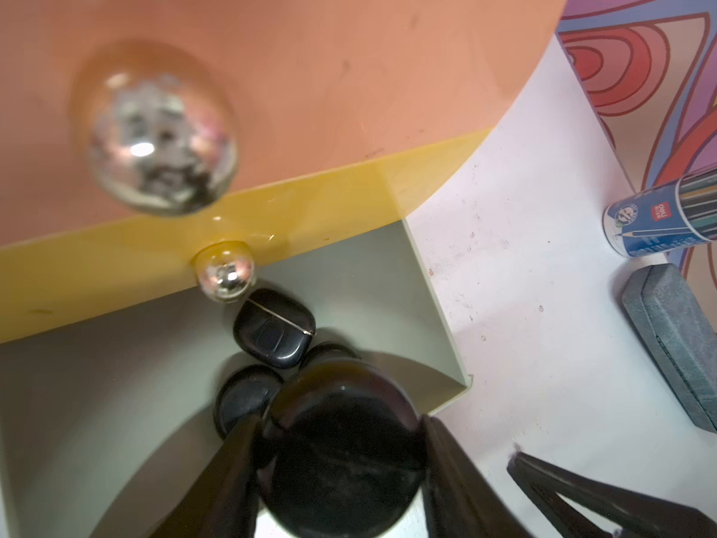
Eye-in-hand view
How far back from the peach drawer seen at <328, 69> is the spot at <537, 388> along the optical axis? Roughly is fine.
25 cm
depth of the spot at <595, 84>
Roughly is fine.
47 cm
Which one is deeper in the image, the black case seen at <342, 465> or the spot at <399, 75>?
The black case seen at <342, 465>
